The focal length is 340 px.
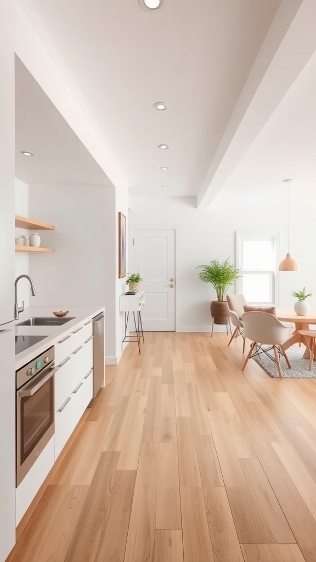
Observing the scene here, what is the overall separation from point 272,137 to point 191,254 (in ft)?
11.2

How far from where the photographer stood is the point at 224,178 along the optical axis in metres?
4.38

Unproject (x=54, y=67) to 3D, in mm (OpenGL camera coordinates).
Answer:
(-662, 1357, -2158)

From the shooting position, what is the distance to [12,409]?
154 cm

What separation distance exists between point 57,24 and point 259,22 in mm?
1132

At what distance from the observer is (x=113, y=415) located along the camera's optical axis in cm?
301

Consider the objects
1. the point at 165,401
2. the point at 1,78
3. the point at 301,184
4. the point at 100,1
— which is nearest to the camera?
the point at 1,78

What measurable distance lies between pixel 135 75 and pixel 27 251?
221 centimetres

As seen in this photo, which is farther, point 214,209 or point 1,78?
point 214,209

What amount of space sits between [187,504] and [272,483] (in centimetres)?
56

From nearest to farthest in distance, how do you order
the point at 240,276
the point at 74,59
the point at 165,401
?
1. the point at 74,59
2. the point at 165,401
3. the point at 240,276

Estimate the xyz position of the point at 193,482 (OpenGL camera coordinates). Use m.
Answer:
(0.21, -1.22, -2.05)

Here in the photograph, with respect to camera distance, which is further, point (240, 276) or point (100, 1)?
point (240, 276)

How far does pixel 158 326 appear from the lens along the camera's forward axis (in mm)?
6887

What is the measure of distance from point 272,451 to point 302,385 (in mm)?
1618

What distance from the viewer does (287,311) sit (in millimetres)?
5191

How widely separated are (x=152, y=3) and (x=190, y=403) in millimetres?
3038

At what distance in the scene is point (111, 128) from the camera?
11.0 ft

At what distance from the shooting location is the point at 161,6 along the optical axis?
5.79 feet

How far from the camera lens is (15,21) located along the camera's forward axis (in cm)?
165

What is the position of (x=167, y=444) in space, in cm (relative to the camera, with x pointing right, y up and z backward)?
(7, -121, -251)

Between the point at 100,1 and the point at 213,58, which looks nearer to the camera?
the point at 100,1

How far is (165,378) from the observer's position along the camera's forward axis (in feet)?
13.1
